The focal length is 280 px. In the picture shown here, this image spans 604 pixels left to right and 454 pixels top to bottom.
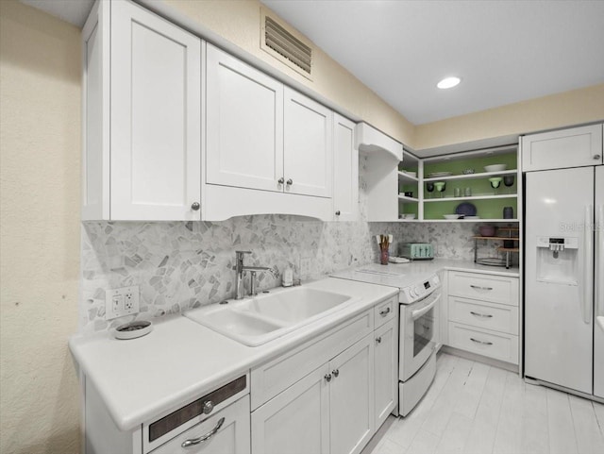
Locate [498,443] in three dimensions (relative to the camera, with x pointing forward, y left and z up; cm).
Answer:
(174, -124, -136)

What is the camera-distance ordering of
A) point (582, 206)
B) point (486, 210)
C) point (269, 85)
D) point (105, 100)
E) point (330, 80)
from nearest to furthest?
point (105, 100) → point (269, 85) → point (330, 80) → point (582, 206) → point (486, 210)

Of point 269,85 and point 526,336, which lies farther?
point 526,336

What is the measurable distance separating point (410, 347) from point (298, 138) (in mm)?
1623

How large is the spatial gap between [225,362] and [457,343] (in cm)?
273

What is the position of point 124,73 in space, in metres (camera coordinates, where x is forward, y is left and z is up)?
(0.97, 0.62, 0.54)

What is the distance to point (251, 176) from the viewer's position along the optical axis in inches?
54.1

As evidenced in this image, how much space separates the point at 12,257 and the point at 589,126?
3.68m

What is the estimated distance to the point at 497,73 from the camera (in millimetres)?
2004

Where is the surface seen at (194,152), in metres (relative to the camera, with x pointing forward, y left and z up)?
(1.15, 0.44, 0.31)

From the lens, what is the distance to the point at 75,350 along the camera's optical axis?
104 centimetres

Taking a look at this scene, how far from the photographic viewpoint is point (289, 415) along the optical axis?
112 centimetres

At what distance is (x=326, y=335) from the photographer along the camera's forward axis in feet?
4.24

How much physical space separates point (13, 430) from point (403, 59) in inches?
106

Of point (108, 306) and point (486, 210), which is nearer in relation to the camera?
point (108, 306)

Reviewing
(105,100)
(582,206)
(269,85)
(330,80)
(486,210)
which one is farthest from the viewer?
(486,210)

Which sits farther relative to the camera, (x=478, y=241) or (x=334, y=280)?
(x=478, y=241)

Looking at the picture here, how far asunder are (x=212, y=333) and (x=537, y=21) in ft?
7.52

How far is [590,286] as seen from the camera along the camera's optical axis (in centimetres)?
212

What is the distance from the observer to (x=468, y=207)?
3.23 metres

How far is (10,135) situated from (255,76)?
1007mm

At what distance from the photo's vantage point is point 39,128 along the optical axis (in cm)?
108

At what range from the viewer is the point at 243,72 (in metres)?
1.34
